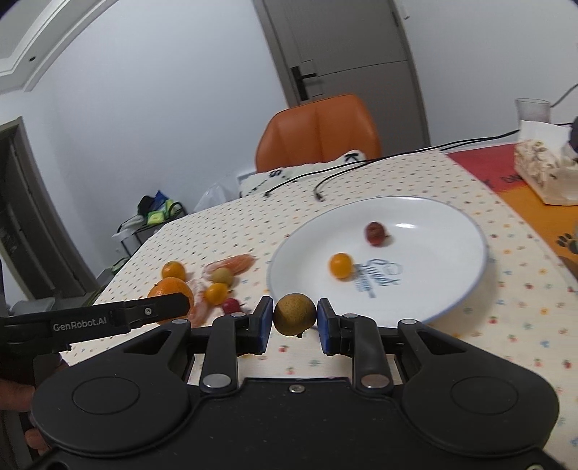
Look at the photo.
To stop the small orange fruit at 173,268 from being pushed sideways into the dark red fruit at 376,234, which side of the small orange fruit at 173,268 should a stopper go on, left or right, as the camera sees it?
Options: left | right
right

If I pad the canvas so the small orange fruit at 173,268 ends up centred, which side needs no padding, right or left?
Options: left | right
right

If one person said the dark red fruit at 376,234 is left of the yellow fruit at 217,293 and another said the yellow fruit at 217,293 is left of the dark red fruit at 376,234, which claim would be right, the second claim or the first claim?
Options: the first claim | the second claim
the second claim

